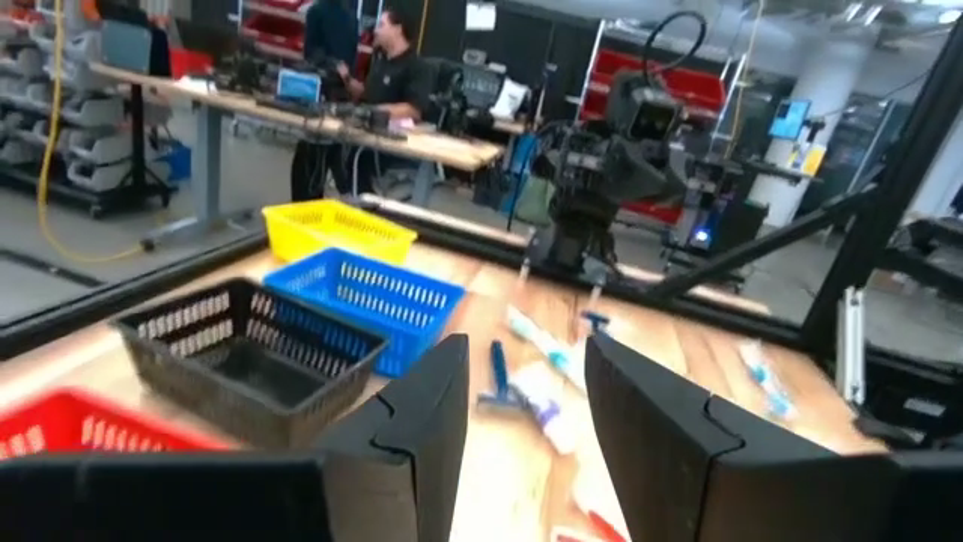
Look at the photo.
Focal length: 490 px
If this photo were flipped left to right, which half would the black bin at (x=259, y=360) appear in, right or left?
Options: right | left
right
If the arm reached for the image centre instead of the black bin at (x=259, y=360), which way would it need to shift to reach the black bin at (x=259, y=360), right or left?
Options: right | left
left
